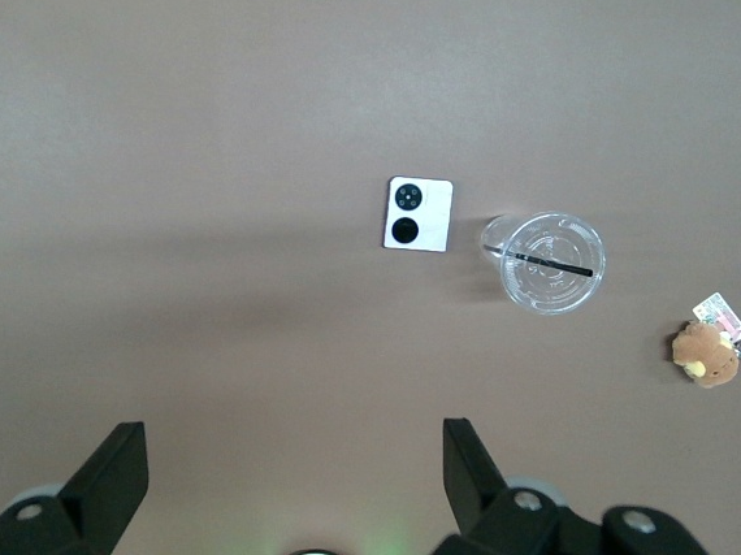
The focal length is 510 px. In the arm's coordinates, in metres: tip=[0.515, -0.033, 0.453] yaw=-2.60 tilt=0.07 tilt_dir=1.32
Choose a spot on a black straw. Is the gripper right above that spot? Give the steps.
Black straw: pixel (550, 263)
Spot straight below the gripper: (334, 232)
Gap right in the picture ≈ 0.209 m
Gap up in the picture ≈ -0.011 m
Picture right, in the arm's axes = (cos(yaw), sin(yaw)) = (cos(-2.60), sin(-2.60)) = (-0.857, -0.516)
Picture up, in the arm's axes = (-sin(yaw), cos(yaw)) = (0.516, -0.857)
Move = gap right × picture right + gap up × picture up = 0.209 × (-0.857, -0.516) + (-0.011) × (0.516, -0.857) = (-0.185, -0.098) m
Goal = tip + move = (0.515, -0.033) + (-0.185, -0.098) = (0.330, -0.131) m
Distance to move = √((-0.185)² + (-0.098)²) = 0.209 m
Lined up (within 0.02 m)? 0.209 ≥ 0.02, so no
